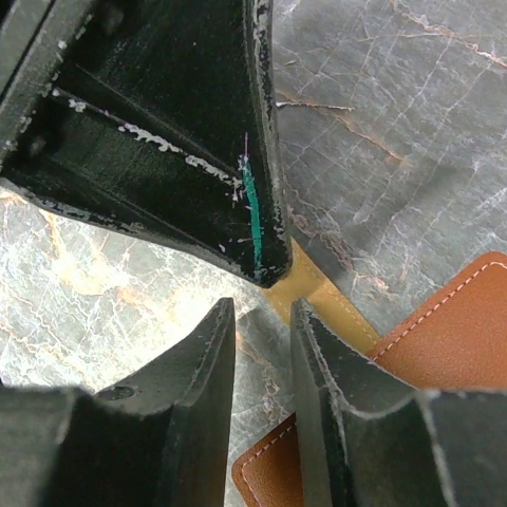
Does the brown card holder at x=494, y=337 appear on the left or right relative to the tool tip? Easy: right.
